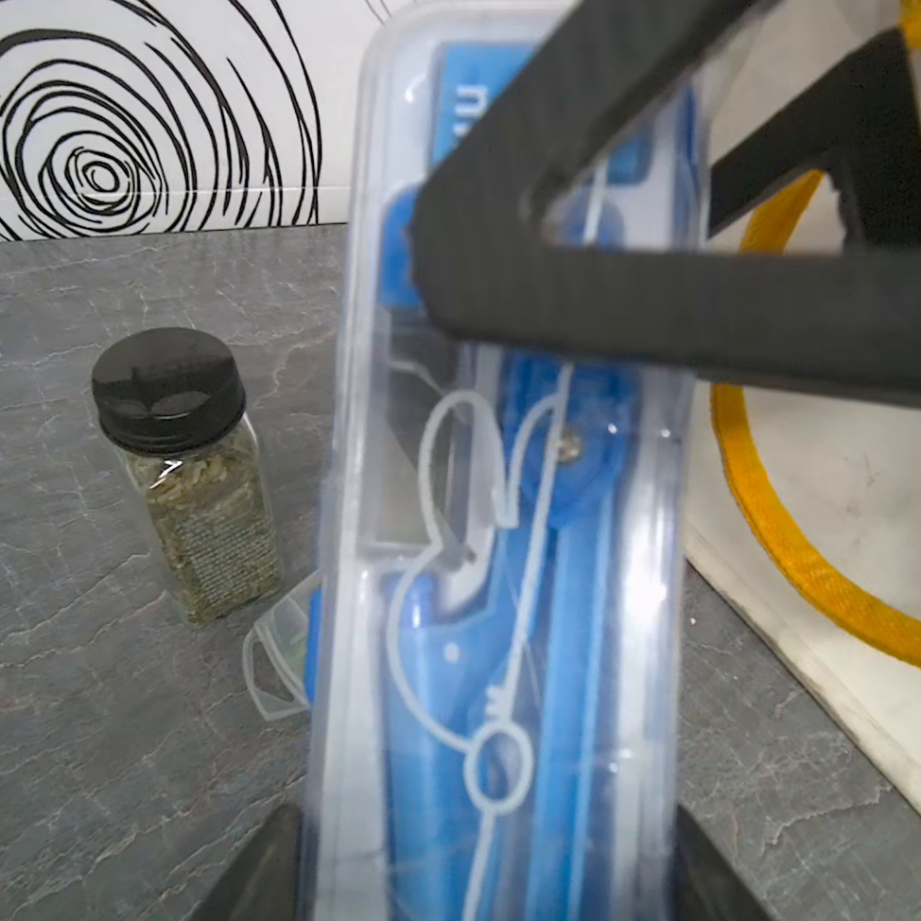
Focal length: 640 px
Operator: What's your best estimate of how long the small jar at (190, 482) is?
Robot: Roughly 10.7 cm at its longest.
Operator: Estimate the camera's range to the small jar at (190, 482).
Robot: I'd estimate 20.1 cm.
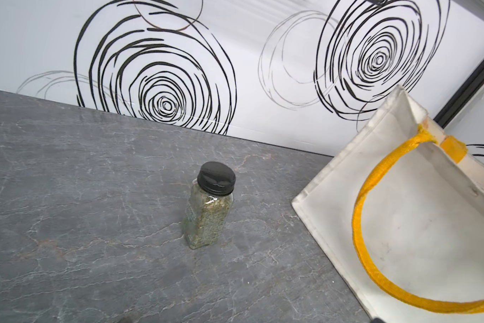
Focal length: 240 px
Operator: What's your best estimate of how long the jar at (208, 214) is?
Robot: Roughly 10.7 cm at its longest.
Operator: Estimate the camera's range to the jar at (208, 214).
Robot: I'd estimate 27.3 cm.
